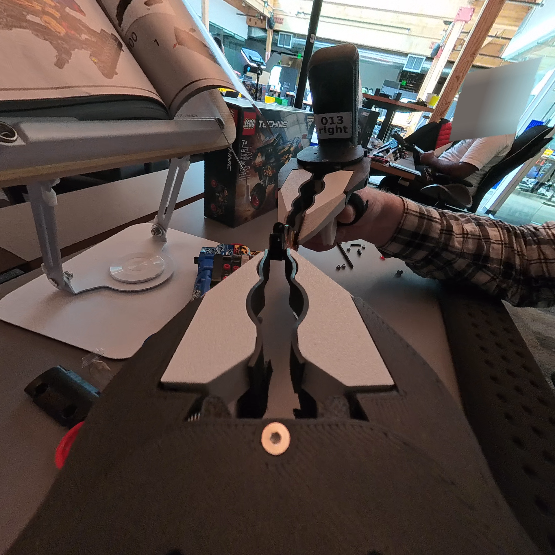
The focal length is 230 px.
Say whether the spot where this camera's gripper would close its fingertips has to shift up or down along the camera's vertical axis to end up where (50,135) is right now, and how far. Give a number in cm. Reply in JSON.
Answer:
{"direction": "up", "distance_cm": 6.5}

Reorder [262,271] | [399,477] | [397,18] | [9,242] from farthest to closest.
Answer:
[397,18]
[9,242]
[262,271]
[399,477]

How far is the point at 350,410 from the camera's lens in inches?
2.39

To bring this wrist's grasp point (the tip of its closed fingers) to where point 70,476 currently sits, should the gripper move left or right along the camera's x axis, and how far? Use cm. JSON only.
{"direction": "left", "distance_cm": 4.2}

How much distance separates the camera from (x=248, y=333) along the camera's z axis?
7.9cm

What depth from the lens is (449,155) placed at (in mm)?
1714

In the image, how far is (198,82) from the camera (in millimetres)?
188

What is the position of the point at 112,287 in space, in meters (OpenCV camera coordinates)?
(-0.192, 0.011, 0.271)

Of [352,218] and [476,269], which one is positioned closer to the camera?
[352,218]

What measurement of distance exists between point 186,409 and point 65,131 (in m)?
0.176

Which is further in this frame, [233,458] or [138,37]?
[138,37]

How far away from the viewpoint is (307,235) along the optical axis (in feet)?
0.615

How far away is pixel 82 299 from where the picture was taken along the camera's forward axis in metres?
0.256

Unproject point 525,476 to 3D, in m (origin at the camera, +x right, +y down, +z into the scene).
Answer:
(0.194, 0.156, 0.183)

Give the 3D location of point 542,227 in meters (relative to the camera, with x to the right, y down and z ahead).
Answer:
(0.379, -0.071, 0.333)

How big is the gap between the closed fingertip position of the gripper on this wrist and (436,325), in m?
0.303

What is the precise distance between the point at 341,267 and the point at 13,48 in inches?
15.44

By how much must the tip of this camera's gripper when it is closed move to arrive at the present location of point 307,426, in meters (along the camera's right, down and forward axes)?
(0.006, 0.048, -0.100)

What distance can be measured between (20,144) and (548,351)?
7.506 ft

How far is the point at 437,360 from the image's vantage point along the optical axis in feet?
0.934

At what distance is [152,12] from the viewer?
0.184m

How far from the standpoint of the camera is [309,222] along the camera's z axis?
0.190m

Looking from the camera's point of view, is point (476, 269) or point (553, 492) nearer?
point (553, 492)

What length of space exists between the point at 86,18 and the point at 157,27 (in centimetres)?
5.0

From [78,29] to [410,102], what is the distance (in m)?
2.870

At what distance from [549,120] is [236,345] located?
506.5 centimetres

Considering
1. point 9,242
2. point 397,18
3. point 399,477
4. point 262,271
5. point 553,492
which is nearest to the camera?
point 399,477
